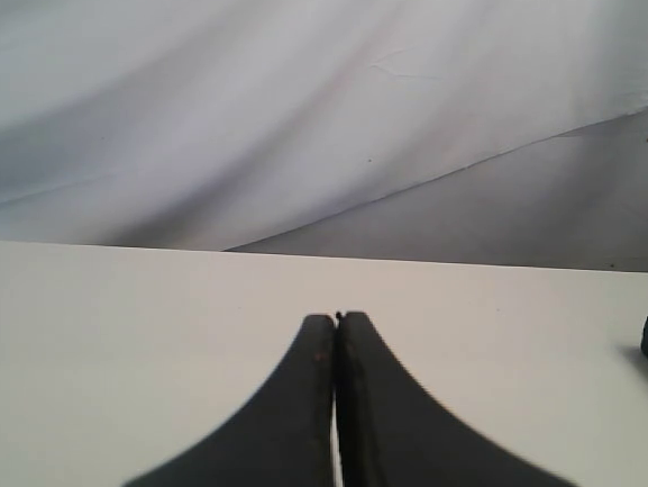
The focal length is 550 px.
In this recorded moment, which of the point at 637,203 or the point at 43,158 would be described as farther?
the point at 637,203

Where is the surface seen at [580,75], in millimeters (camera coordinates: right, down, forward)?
(423, -277, 908)

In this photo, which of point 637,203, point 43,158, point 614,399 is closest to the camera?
point 614,399

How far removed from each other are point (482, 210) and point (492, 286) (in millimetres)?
354

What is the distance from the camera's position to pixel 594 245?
1049 millimetres

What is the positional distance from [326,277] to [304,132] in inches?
13.24

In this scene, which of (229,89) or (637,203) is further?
(637,203)

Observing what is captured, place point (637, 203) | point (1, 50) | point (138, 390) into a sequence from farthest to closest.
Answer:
1. point (637, 203)
2. point (1, 50)
3. point (138, 390)

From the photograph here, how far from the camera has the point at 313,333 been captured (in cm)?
10.5

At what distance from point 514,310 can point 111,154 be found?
65.9cm

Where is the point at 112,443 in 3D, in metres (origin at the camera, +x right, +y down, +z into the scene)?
(-0.149, 0.141, 0.400)

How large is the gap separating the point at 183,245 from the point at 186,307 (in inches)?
16.47

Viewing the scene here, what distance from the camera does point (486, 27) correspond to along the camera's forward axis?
0.872 meters

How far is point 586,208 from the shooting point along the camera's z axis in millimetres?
1015

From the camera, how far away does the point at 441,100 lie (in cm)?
91.5

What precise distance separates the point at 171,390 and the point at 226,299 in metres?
0.152

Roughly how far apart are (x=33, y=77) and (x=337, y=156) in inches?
19.11

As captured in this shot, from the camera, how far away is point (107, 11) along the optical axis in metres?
0.821

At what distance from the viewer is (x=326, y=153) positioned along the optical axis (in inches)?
36.68

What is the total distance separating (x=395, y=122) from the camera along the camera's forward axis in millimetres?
922

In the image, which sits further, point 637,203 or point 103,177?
point 637,203

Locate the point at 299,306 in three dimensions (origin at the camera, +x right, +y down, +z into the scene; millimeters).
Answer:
(-27, 68, 596)

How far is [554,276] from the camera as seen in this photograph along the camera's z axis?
730mm
